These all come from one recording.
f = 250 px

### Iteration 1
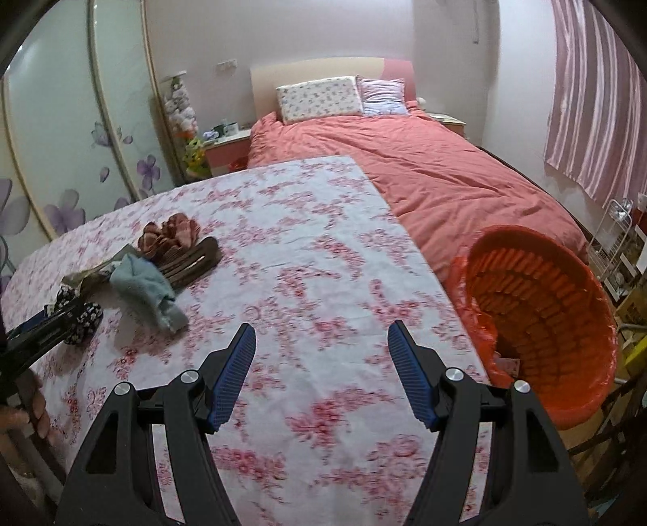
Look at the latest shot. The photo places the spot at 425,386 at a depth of 0.066 meters.
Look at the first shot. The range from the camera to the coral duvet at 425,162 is 1.054 meters.

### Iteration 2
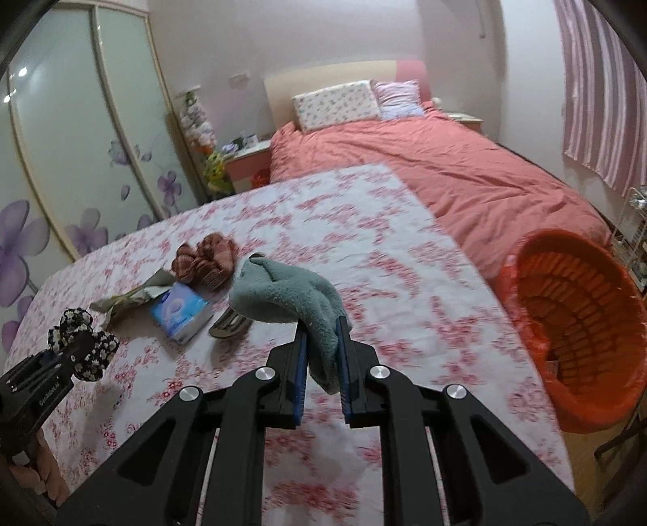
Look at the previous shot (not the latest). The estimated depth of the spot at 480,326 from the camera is 0.183 meters.

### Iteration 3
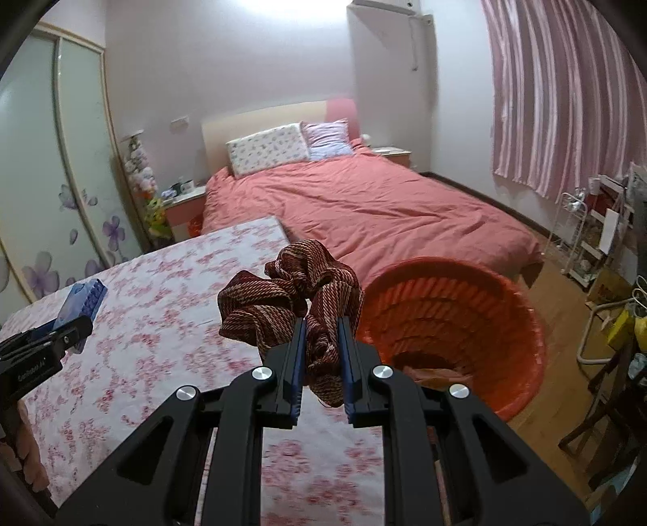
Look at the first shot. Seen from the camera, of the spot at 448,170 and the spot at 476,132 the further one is the spot at 476,132.

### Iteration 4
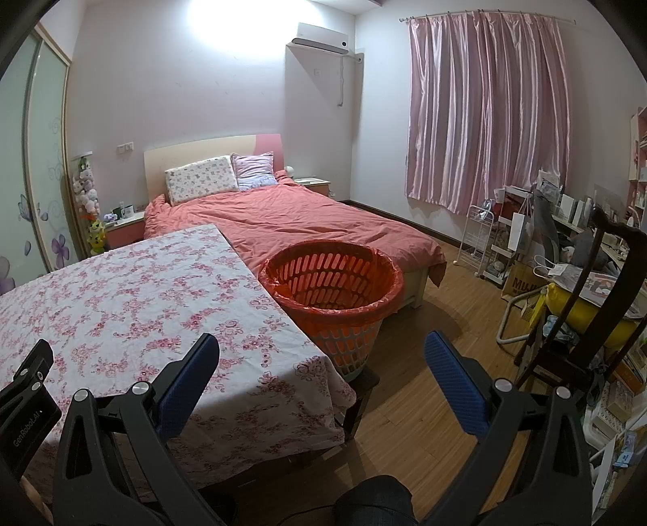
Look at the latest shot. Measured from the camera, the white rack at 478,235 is 2.053 meters away.
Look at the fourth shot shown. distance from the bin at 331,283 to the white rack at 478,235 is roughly 2.079 meters
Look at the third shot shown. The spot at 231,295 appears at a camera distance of 0.123 meters.
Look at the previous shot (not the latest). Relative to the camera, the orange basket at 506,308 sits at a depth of 0.296 meters.
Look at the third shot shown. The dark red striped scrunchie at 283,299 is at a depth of 0.121 meters.
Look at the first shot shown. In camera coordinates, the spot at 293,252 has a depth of 0.259 meters.
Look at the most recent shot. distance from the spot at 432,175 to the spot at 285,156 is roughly 1.625 meters
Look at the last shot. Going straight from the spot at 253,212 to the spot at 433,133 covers 1.931 meters.
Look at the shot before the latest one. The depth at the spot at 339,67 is 1.885 meters.
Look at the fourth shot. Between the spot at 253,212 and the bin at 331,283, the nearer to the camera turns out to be the bin at 331,283.
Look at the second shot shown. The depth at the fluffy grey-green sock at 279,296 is 0.102 meters.
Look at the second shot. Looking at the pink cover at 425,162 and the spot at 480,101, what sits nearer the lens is the pink cover at 425,162.
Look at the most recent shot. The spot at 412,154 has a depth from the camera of 2.430 meters.
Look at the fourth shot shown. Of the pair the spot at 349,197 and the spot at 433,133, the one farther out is the spot at 349,197.
